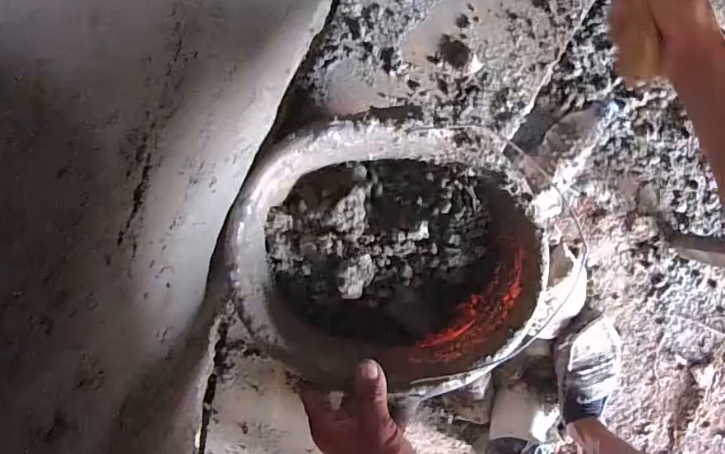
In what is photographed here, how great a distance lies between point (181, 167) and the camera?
24.6 centimetres

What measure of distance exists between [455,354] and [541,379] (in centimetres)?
50.0

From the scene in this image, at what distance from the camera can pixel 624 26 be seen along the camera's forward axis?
1.066 feet

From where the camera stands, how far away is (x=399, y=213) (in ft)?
1.544

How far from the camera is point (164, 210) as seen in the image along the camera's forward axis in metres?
0.250

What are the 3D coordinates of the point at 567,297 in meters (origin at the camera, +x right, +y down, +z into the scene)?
(0.291, 0.102, 0.681)

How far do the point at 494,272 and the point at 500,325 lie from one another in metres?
0.055

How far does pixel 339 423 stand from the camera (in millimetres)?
365

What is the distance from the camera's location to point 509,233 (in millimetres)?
452

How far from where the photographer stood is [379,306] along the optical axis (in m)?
0.465

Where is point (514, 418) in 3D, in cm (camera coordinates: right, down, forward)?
(23.5, 31.4, 75.7)

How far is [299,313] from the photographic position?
488 millimetres

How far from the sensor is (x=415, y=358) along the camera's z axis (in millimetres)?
446

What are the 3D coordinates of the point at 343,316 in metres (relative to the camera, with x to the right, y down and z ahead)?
(-0.019, 0.083, 0.474)
